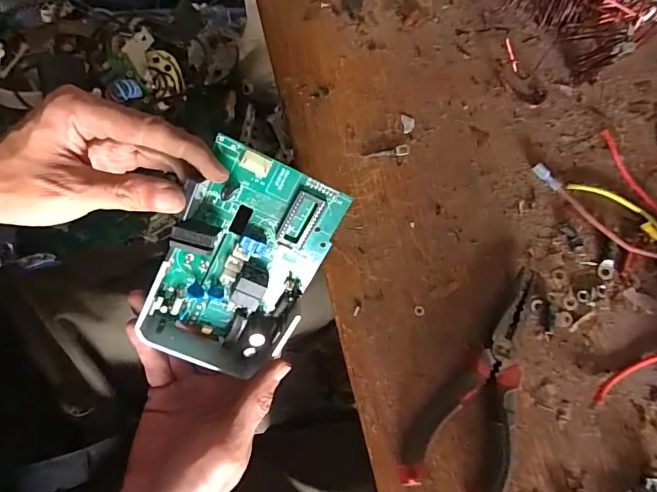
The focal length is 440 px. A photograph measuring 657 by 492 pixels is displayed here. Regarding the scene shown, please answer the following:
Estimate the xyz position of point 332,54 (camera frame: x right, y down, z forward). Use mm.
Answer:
(2, -154, 354)

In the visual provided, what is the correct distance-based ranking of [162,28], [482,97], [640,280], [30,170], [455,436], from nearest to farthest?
[30,170] < [455,436] < [640,280] < [482,97] < [162,28]

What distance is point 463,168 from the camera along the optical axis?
33.3 centimetres

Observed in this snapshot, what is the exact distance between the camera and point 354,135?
336 mm

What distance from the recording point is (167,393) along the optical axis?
30.6cm

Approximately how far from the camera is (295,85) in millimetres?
345

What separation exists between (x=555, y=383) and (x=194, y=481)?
0.235m

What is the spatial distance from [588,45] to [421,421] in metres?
0.306

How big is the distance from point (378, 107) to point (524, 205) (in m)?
0.130

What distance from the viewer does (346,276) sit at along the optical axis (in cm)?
30.7

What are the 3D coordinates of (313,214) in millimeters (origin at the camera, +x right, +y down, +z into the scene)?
(-9, -19, 266)

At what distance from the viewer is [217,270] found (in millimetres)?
280

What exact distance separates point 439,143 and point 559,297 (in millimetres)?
138

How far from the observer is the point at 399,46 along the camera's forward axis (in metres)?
0.361

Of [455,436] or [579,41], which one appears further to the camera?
[579,41]

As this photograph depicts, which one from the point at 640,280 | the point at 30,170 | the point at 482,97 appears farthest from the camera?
the point at 482,97

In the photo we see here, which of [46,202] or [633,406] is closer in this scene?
[46,202]

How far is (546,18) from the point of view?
0.363 m

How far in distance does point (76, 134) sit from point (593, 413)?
355 mm

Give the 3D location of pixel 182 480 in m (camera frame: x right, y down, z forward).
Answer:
(-0.086, 0.139, 0.255)

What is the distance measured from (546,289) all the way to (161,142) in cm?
26.6

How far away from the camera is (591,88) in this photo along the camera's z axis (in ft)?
1.172
